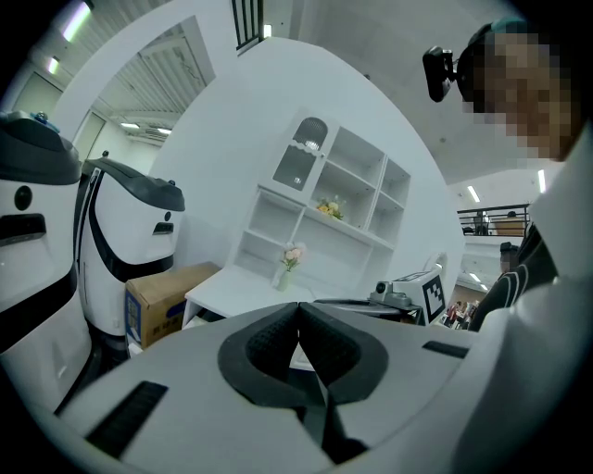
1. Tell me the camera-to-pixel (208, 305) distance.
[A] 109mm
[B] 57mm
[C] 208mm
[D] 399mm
[D] 399mm
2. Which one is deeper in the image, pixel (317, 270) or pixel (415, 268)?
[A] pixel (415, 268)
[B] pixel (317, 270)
[A] pixel (415, 268)
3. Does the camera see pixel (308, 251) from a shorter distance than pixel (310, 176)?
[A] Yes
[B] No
[B] No
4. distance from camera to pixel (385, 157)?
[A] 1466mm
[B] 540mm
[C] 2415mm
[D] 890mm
[D] 890mm
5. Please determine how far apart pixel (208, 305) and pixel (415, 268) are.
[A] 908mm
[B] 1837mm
[B] 1837mm
